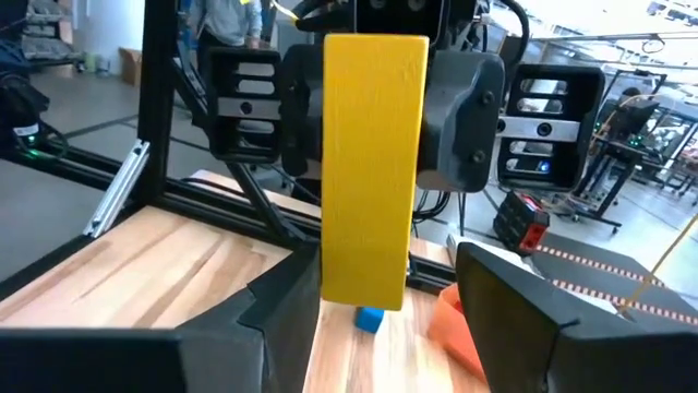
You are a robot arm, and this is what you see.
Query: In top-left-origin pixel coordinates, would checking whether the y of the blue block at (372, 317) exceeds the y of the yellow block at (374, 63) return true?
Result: yes
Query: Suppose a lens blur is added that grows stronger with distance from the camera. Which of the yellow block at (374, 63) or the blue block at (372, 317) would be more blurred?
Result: the blue block
